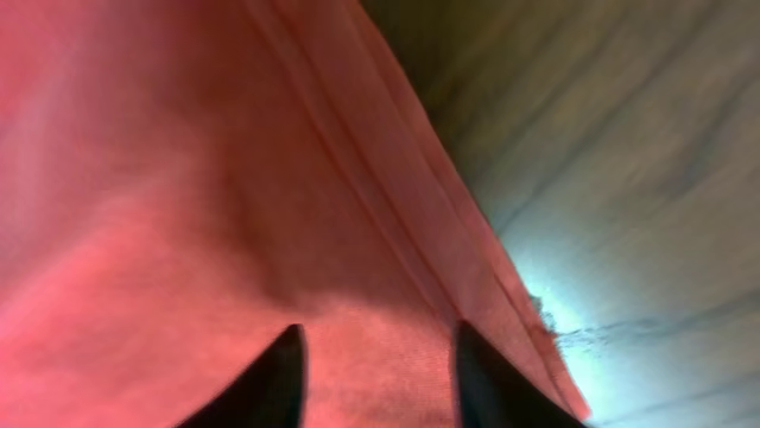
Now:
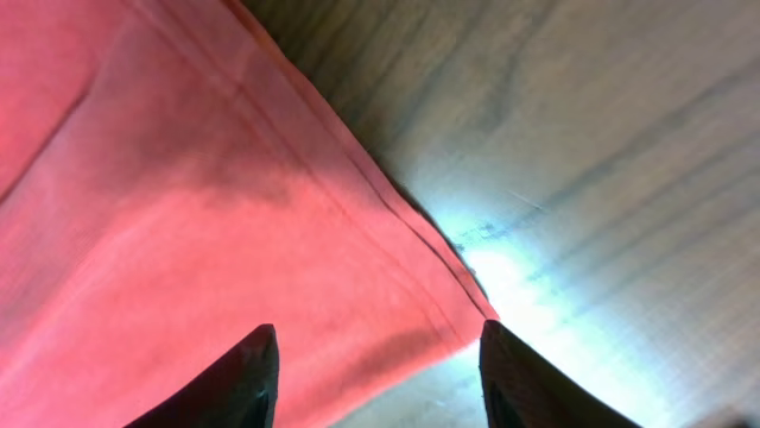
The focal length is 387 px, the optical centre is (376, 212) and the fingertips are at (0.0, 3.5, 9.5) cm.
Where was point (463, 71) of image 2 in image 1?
[649, 118]
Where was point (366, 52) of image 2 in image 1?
[517, 84]
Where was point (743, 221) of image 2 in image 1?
out of view
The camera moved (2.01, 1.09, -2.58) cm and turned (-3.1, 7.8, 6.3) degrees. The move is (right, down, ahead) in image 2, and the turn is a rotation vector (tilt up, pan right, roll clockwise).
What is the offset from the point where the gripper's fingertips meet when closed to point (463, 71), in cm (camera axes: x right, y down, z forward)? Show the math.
Match in image 1: (649, 118)
Lens distortion: small
Without the rotation = (649, 118) rotated by (3.1, -7.8, -6.3) degrees = (568, 79)
Disparity in x = 568 - 463 = 105 px
Pixels from centre = 568 - 376 = 192 px
Depth = (focal length · move right - pixels from centre · move ahead) / disparity = (387 · 2.01 - 192 · (-2.58)) / 105 = (777.87 - (-495.36)) / 105 = 1273.23 / 105 = 12.1 cm
Right of the camera = (x - centre x) · depth / focal length = (463 - 376) · 12.1 / 387 = 2.7 cm
Down from the camera = (y - centre y) · depth / focal length = (71 - 212) · 12.1 / 387 = -4.4 cm
From the fingertips = (right, down, depth) - fingertips = (2.7, -4.4, 12.1) - (0.0, 3.5, 9.5) = (2.7, -7.9, 2.6) cm
Is that point where the fingertips would close? no
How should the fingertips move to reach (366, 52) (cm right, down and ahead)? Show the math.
Match in image 1: (517, 84)
Lens distortion: small
Without the rotation = (517, 84) rotated by (3.1, -7.8, -6.3) degrees = (447, 54)
Disparity in x = 447 - 366 = 81 px
Pixels from centre = 447 - 376 = 71 px
Depth = (focal length · move right - pixels from centre · move ahead) / disparity = (387 · 2.01 - 71 · (-2.58)) / 81 = (777.87 - (-183.18)) / 81 = 961.05 / 81 = 11.9 cm
Right of the camera = (x - centre x) · depth / focal length = (366 - 376) · 11.9 / 387 = -0.3 cm
Down from the camera = (y - centre y) · depth / focal length = (52 - 212) · 11.9 / 387 = -4.9 cm
From the fingertips = (right, down, depth) - fingertips = (-0.3, -4.9, 11.9) - (0.0, 3.5, 9.5) = (-0.3, -8.4, 2.4) cm
Is that point where the fingertips would close? no
